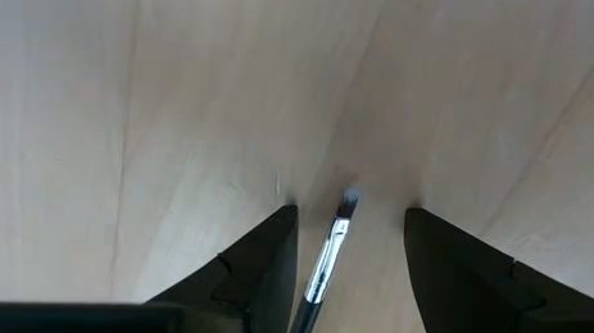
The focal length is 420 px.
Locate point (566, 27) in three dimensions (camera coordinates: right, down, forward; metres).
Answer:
(0.053, -0.027, 0.077)

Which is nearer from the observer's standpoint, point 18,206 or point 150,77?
point 150,77

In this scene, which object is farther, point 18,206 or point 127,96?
point 18,206

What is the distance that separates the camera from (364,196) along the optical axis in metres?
0.103

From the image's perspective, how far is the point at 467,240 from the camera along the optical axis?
83mm

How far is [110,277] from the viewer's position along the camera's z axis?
12.7 centimetres

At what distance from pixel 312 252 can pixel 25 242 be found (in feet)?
0.271

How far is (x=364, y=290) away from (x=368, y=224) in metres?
0.024

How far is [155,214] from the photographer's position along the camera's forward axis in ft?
0.368

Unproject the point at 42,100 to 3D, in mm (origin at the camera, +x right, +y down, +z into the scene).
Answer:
(-59, -15, 97)

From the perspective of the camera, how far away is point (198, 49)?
3.43 inches

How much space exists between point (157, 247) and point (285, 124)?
0.177 feet

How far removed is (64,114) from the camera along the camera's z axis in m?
0.099

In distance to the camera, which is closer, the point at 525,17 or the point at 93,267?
the point at 525,17

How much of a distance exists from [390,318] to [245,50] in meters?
0.089

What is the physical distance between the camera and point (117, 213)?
0.371 feet

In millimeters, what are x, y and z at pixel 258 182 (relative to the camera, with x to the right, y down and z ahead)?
(-9, 4, 104)

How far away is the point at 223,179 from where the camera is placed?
10.4 centimetres

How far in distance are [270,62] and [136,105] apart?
3.3 cm

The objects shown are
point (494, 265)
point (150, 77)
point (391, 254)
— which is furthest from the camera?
point (391, 254)

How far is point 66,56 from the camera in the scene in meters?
0.091

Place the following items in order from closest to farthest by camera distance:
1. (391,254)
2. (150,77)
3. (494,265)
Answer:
(494,265), (150,77), (391,254)

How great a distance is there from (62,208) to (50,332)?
0.088 metres
